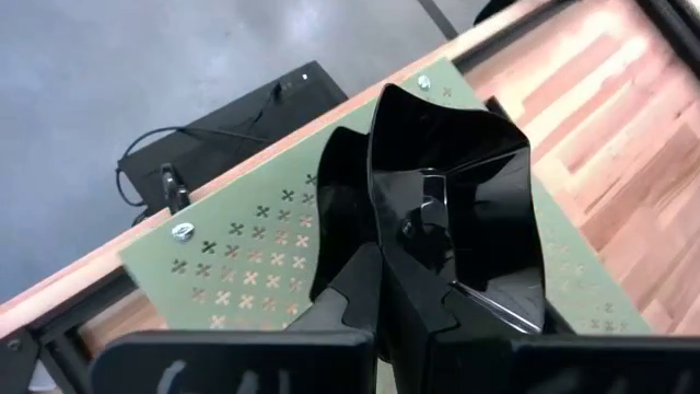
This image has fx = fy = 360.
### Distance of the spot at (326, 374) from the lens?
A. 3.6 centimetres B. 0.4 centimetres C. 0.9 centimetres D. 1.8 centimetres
A

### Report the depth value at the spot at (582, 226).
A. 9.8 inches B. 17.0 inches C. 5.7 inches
B

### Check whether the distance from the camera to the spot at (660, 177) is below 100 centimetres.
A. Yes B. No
A

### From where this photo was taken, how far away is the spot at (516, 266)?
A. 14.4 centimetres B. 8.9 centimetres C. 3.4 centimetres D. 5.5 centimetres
A

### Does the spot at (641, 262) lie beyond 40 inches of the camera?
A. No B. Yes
A

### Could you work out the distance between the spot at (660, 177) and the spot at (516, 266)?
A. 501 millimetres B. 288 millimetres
A

